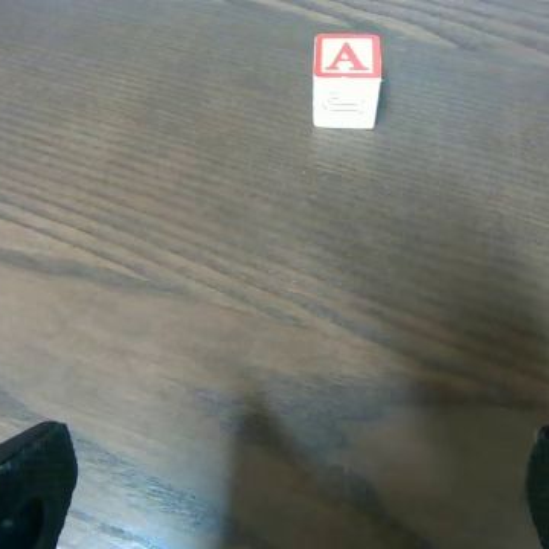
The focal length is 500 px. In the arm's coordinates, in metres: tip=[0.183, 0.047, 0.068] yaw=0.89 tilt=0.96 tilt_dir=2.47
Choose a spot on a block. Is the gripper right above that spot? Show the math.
Block: at (345, 52)
Where the gripper would land: (296, 492)
Error right in the image ≈ 0.022 m
Error up in the image ≈ 0.178 m
Image right, in the arm's axes = (cos(yaw), sin(yaw)) = (cos(0.89), sin(0.89)) = (0.629, 0.777)
Image up, in the arm's axes = (-sin(yaw), cos(yaw)) = (-0.777, 0.629)
Move = error right · image right + error up · image up = 0.022 · (0.629, 0.777) + 0.178 · (-0.777, 0.629) = (-0.124, 0.129) m
New position = tip + move = (0.183, 0.047) + (-0.124, 0.129) = (0.059, 0.176) m
Distance to move = √((-0.124)² + 0.129²) = 0.179 m
Lined up (within 0.02 m)? 0.179 ≥ 0.02, so no
